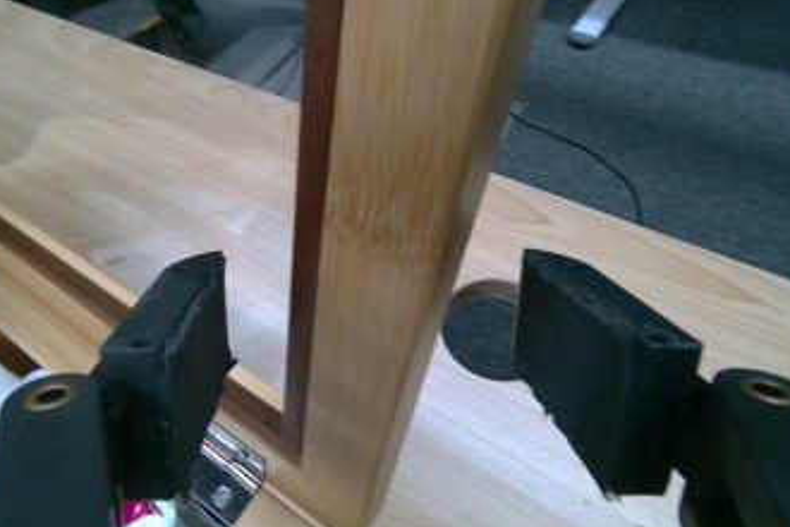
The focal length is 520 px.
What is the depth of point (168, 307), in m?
0.08
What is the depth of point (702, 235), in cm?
100.4
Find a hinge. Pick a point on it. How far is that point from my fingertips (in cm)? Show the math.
Where the fingertips would meet: at (367, 289), depth ≈ 11.2 cm
Hinge: at (231, 465), depth ≈ 13.6 cm
Ahead = object depth - fingertip depth = 13.6 - 11.2 = 2.4 cm
Right of the fingertips ≈ -3.4 cm
Down from the fingertips ≈ 4.8 cm
Distance = sqrt(ahead^2 + right^2 + down^2) = sqrt(2.4^2 + (-3.4)^2 + 4.8^2) = 6.4 cm
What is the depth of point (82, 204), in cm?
30.1
